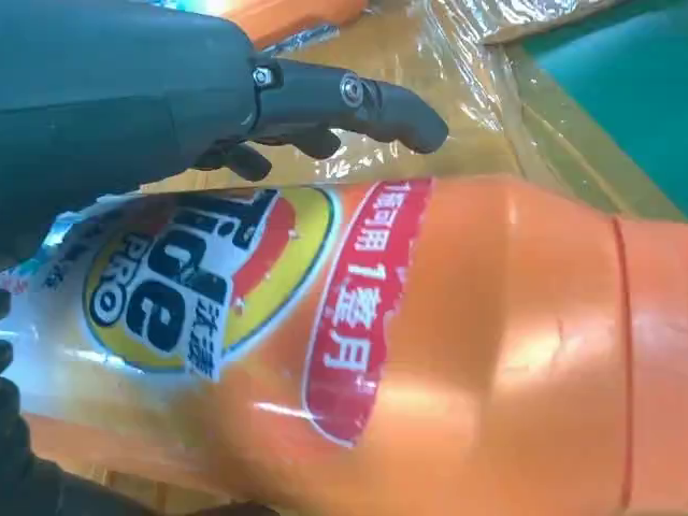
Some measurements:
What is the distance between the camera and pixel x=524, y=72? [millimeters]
272 mm
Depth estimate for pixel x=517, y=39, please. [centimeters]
30.1 cm
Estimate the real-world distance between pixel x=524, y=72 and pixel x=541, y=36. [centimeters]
4.6 cm
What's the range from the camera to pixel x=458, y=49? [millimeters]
309 mm
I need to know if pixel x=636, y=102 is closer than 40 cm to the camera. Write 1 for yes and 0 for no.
1
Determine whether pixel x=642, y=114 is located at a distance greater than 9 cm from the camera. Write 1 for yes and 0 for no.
1
